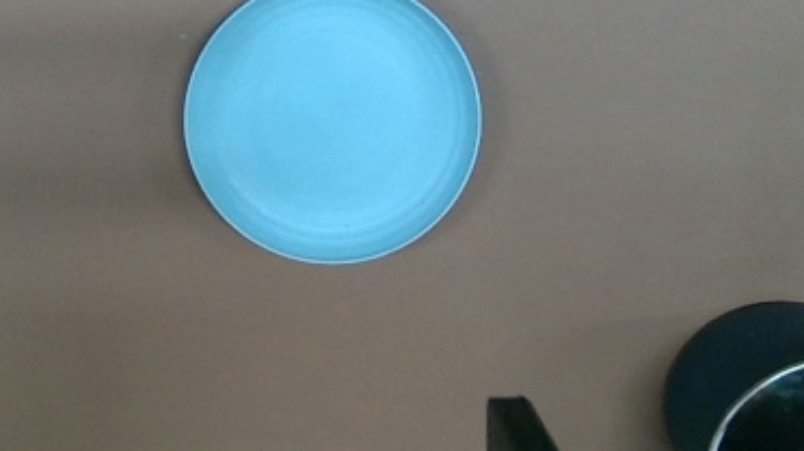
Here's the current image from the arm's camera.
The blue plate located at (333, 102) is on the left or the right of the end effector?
Right
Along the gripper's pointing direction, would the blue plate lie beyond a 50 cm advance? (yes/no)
No
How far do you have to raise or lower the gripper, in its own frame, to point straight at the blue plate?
Up 1.5 cm
